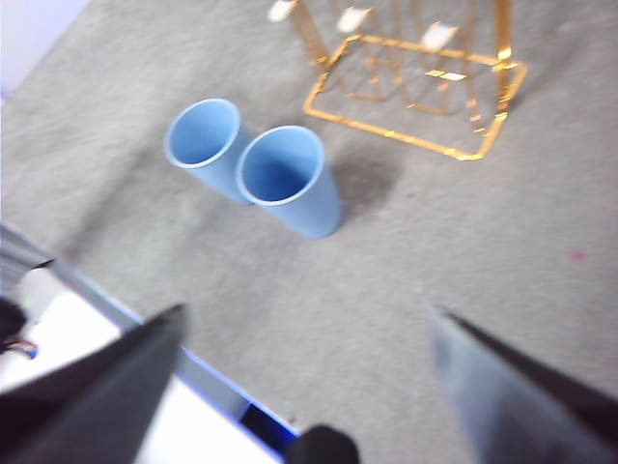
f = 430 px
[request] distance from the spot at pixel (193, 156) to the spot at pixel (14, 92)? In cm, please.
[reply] Looks like 53.9 centimeters.
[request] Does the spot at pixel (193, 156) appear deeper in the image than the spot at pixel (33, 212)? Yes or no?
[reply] no
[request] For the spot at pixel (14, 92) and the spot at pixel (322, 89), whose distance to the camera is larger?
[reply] The spot at pixel (14, 92) is farther.
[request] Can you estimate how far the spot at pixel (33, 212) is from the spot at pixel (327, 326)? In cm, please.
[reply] Looks like 48.9 centimeters.
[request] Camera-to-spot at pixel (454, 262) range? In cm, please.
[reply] About 41.0 centimeters.
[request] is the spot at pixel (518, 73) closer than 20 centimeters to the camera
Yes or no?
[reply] no
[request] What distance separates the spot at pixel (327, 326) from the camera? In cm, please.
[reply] 42.5 centimeters, roughly.
